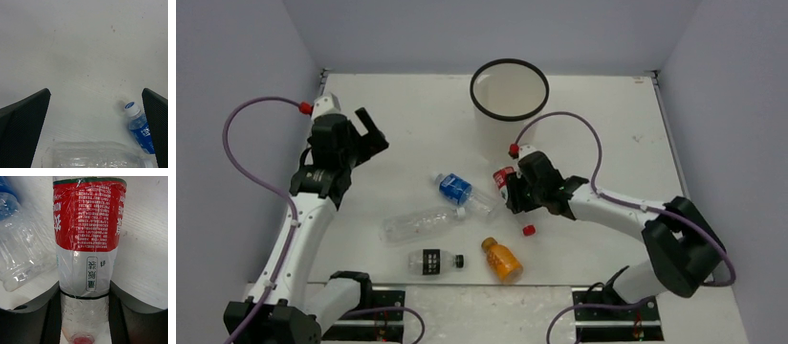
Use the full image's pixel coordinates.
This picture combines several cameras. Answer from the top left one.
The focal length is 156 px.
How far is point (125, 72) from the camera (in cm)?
38.6
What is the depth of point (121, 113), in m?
0.371
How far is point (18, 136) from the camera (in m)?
0.093
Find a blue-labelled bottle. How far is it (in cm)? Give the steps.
Pixel: (141, 130)
Endpoints: (132, 102), (145, 152)
Apparent size = sqrt((145 - 132)^2 + (152 - 102)^2) = 52 px
Physical size ≈ 11.6 cm
Distance = focal length * physical size / apparent size = 156 * 11.6 / 52 = 34.8 cm
